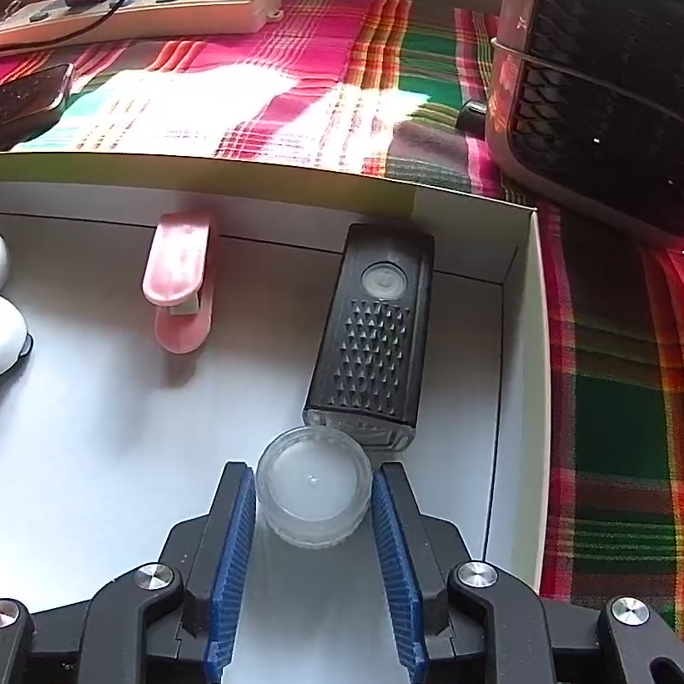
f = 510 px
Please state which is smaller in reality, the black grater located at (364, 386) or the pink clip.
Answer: The pink clip.
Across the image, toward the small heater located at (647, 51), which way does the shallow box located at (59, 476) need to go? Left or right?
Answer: Right.
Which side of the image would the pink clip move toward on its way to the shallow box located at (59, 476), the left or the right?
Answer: Left.
